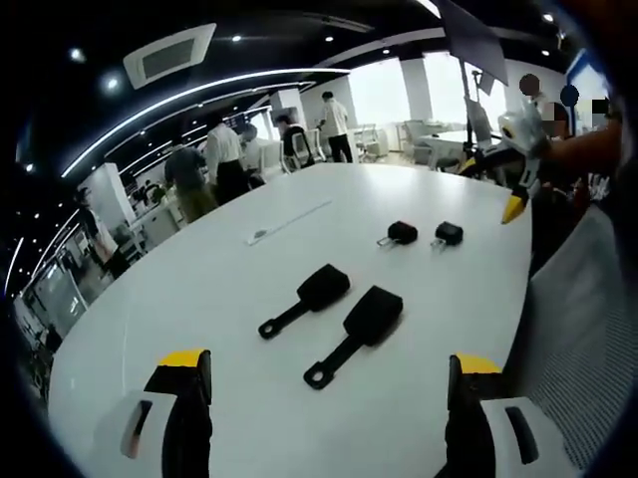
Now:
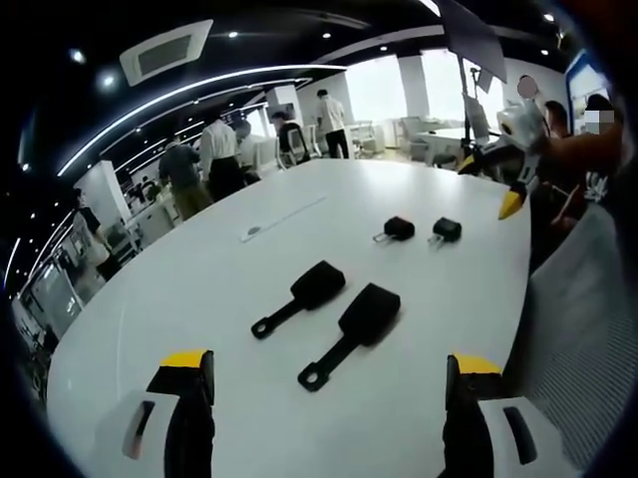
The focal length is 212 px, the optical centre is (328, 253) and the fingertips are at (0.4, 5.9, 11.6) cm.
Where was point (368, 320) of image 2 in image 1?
[371, 321]
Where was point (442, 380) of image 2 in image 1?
[444, 380]
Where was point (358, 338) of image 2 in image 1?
[362, 338]
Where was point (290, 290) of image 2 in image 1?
[296, 292]
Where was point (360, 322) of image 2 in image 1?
[364, 323]
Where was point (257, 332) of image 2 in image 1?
[264, 332]
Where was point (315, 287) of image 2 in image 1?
[320, 289]
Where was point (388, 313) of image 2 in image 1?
[391, 314]
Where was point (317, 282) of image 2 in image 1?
[322, 284]
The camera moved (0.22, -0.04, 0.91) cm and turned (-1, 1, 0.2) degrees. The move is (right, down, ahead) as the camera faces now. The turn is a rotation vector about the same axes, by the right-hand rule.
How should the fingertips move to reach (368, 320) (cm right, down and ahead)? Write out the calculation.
In image 1: (371, 321)
Lens distortion: small
Corrected for the turn = (371, 321) rotated by (1, -1, -0.2) degrees = (367, 317)
Parallax in y = 317 - 320 = -3 px, too small to triangulate
Estimated depth: about 23.7 cm
Right of the camera: about 4.6 cm
Down from the camera: about 7.9 cm
From the fingertips = (right, down, depth) - fingertips = (4.6, 7.9, 23.7) - (0.4, 5.9, 11.6) = (4.2, 2.0, 12.1) cm
Would the fingertips close on that exact spot? no
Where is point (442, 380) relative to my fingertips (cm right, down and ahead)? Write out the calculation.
In image 1: (444, 380)
Lens distortion: too large to triangulate
Estimated depth: about 17.8 cm
Right of the camera: about 12.5 cm
Down from the camera: about 14.1 cm
From the fingertips = (right, down, depth) - fingertips = (12.5, 14.1, 17.8) - (0.4, 5.9, 11.6) = (12.1, 8.2, 6.2) cm
Would the fingertips close on that exact spot? no
